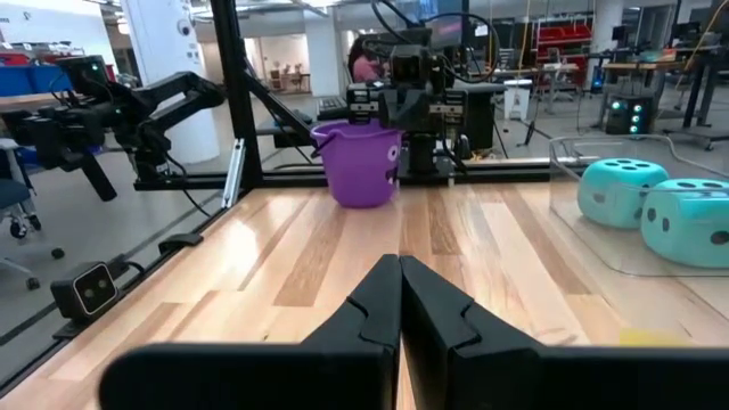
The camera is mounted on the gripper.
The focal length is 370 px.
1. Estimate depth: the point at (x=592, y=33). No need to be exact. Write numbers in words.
one hundred ninety-six inches
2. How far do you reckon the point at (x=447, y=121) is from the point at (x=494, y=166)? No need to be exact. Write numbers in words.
ten inches
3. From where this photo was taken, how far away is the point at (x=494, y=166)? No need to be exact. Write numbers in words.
thirty inches
